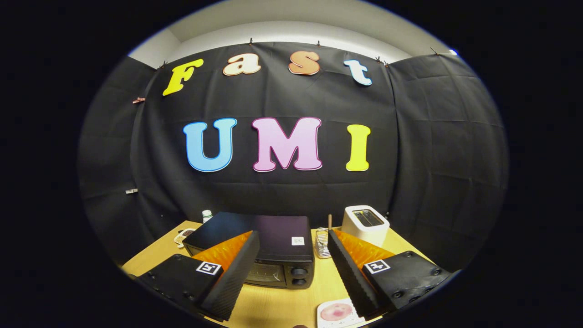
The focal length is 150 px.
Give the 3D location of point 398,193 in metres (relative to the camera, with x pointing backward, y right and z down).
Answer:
(-0.875, 0.743, 0.196)

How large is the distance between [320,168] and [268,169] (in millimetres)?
284

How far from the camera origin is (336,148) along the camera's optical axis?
80.8 cm

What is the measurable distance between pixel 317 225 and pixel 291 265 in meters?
0.640

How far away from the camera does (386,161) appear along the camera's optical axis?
86.3 centimetres

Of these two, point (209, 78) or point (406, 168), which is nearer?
point (209, 78)

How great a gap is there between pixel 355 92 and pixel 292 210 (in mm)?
929

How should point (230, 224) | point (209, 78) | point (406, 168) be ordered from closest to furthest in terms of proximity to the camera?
1. point (230, 224)
2. point (209, 78)
3. point (406, 168)

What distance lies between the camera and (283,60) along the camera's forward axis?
0.708 metres

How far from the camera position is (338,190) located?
2.730 ft

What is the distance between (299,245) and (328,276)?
0.221 meters

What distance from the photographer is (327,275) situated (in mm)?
350

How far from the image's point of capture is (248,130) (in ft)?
2.433

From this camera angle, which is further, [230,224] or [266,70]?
[266,70]

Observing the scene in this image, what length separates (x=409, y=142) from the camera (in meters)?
0.779

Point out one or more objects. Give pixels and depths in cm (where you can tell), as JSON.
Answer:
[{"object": "small wire rack", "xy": [321, 243]}, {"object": "white square plate", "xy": [337, 314]}, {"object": "small white sticker", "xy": [297, 241], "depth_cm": 31.2}, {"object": "wooden table", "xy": [282, 305]}, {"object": "small white bottle", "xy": [207, 215]}, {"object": "white slot toaster", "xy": [365, 224], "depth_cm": 43.0}]

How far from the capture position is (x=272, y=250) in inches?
10.75

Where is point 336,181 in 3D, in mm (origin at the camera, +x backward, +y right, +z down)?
(-825, 234, 75)
